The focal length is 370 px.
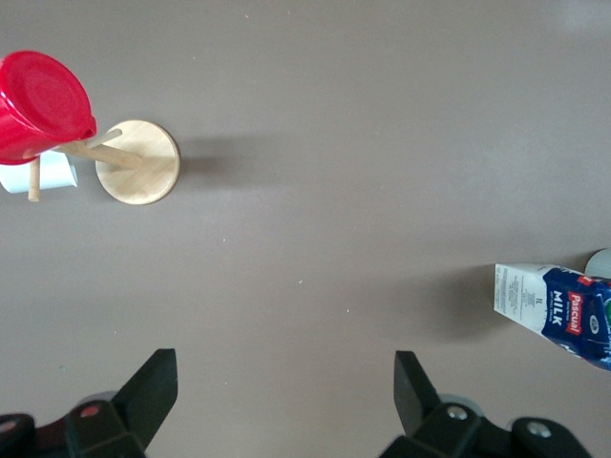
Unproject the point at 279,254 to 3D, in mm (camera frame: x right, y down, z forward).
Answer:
(-44, 32, 558)

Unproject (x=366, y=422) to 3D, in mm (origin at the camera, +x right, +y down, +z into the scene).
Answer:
(89, 293, 570)

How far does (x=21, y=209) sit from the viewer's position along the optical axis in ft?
1.871

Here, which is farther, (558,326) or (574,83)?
(574,83)

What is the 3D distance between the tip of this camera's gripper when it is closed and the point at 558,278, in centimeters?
39.5

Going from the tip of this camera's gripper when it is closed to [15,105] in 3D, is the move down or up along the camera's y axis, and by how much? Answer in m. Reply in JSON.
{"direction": "up", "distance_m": 0.150}

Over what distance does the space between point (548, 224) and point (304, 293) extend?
375 mm

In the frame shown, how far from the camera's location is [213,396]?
57.7 cm

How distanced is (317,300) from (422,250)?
0.569 ft

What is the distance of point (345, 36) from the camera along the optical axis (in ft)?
1.752

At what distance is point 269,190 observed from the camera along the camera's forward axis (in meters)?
0.553

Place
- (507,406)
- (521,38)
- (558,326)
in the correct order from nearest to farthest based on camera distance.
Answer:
(558,326)
(521,38)
(507,406)

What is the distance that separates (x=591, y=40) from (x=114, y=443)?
702 millimetres

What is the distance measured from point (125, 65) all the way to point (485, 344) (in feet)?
2.247

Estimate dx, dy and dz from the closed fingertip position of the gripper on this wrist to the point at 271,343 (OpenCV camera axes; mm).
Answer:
(-46, 108, 403)

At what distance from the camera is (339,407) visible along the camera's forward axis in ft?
1.870

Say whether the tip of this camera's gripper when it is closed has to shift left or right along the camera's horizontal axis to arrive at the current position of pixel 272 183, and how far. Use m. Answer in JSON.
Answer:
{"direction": "left", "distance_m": 0.043}

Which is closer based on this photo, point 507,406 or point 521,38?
point 521,38

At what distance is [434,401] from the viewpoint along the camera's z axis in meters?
0.116

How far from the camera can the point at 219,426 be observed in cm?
58.0

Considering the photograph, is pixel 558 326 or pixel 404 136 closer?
pixel 558 326

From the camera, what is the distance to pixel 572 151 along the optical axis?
53.2 cm

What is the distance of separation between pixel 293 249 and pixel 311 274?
1.82 inches

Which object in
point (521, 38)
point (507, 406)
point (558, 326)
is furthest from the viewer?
point (507, 406)

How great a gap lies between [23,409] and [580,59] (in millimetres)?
1002

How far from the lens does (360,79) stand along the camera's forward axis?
21.15 inches

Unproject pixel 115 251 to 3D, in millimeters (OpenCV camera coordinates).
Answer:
(-297, 28, 569)
